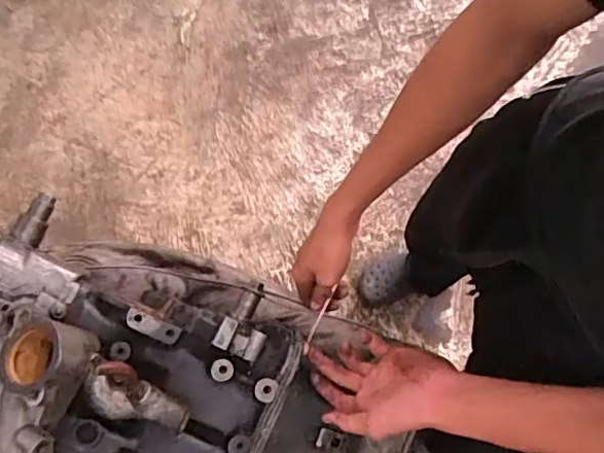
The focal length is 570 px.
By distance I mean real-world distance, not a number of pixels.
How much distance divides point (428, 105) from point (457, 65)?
42mm

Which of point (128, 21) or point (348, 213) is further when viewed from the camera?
point (128, 21)

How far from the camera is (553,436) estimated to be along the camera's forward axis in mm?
432

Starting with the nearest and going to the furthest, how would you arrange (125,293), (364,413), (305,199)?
(364,413) → (125,293) → (305,199)

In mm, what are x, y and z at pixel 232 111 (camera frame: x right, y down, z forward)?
(-174, -285, 1423)

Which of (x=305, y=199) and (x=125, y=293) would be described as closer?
(x=125, y=293)

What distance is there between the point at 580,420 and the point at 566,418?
0.035 feet

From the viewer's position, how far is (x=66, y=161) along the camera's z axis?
1.41 m

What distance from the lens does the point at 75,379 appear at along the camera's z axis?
0.47 m

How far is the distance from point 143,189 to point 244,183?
9.76 inches

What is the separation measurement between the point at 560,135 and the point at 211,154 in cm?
105.2

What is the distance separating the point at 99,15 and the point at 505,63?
1312mm

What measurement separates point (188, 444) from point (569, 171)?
0.43m

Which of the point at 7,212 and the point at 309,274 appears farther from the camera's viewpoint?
the point at 7,212

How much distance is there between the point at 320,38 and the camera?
4.785 ft

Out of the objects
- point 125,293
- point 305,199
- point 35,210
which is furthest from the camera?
point 305,199

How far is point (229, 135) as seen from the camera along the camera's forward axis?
1413 millimetres

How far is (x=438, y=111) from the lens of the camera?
480mm

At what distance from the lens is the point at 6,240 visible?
56.8 cm

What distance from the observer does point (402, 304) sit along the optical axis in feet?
4.33

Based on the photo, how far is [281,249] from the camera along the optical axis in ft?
4.43

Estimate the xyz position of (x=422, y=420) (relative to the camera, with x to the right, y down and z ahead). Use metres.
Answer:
(0.105, 0.170, 0.501)

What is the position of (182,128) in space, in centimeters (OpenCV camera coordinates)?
(-29.6, -24.4, 142.1)
